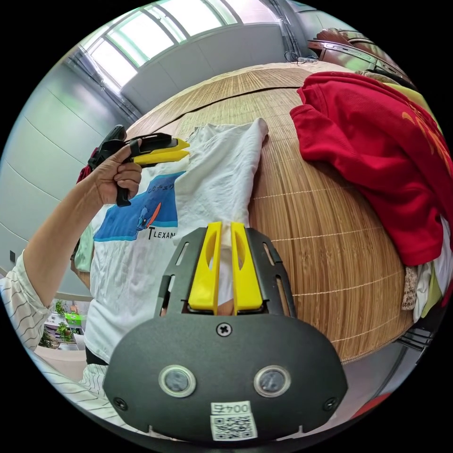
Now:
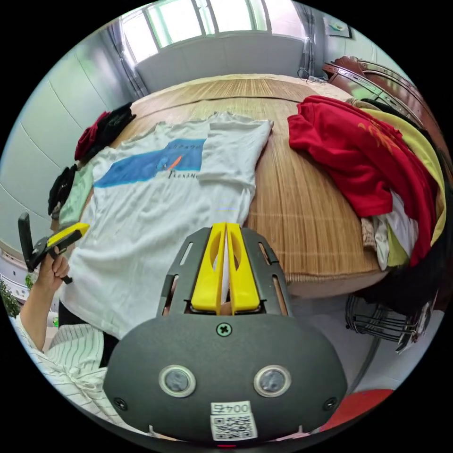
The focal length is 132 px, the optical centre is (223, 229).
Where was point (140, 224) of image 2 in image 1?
[133, 297]
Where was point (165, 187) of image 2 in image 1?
[147, 252]
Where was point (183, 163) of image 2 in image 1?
[163, 215]
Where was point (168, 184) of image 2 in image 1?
[150, 248]
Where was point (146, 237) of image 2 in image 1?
[140, 313]
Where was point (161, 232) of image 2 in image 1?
[151, 312]
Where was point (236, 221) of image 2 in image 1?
hidden
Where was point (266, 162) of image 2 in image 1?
[270, 196]
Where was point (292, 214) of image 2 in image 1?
[312, 291]
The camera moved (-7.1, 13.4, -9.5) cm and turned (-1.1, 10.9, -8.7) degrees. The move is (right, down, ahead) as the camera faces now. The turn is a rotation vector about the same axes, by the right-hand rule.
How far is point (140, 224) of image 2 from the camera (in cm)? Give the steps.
Match in image 1: (133, 297)
Lens distortion: too large to triangulate
Depth by eye ≈ 30.1 cm
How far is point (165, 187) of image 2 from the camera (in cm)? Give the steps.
Match in image 1: (147, 252)
Lens distortion: too large to triangulate
Depth by eye ≈ 33.2 cm
